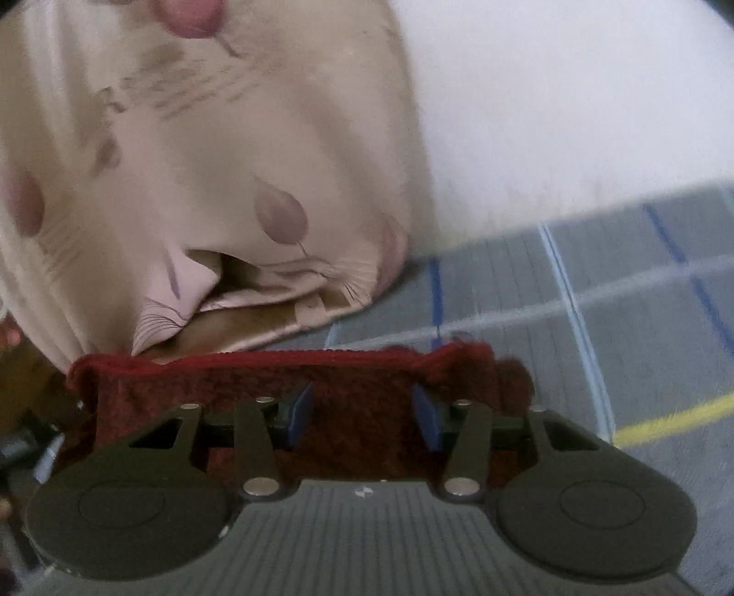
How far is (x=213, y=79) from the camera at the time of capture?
26.0 centimetres

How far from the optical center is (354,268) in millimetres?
348

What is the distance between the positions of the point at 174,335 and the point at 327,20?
472 mm

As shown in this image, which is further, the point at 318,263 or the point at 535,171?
the point at 318,263

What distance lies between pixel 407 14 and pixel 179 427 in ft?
0.990

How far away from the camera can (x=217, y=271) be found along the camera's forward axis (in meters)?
0.392

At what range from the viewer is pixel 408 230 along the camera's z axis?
0.295m

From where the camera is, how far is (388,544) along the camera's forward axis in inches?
1.61

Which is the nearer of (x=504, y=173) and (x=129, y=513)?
(x=129, y=513)

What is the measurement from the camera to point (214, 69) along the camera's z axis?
25.6 centimetres

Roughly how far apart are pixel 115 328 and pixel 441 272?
538mm

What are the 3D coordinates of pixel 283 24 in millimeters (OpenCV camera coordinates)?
(-65, -228, 204)

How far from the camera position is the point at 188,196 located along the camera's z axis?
0.301m

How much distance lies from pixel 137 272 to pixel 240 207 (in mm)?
297

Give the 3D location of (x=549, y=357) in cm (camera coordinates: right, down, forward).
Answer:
(11.6, 3.3, 18.9)

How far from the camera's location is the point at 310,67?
227 mm

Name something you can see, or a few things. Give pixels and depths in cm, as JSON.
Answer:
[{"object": "beige leaf-print curtain", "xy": [229, 160], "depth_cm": 30.7}, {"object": "grey checked bedsheet", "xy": [596, 311], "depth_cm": 19.1}]

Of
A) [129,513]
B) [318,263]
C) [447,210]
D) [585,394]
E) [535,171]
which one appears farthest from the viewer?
[318,263]
